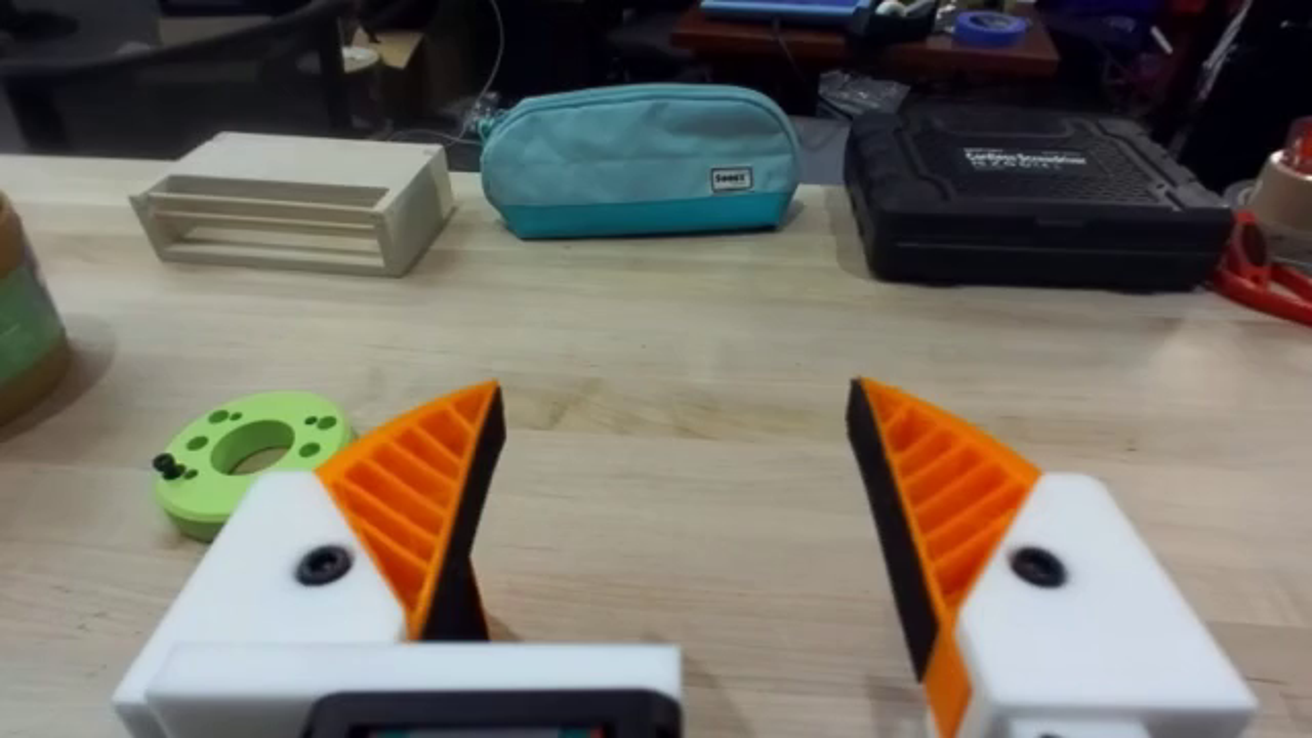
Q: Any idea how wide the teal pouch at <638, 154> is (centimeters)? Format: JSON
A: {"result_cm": 11}
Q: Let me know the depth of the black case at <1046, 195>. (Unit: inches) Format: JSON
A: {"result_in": 19}
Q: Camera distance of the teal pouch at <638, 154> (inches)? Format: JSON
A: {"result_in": 21}
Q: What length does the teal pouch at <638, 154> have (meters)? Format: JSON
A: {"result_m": 0.24}
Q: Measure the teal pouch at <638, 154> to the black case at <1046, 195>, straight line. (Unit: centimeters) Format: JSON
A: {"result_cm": 28}
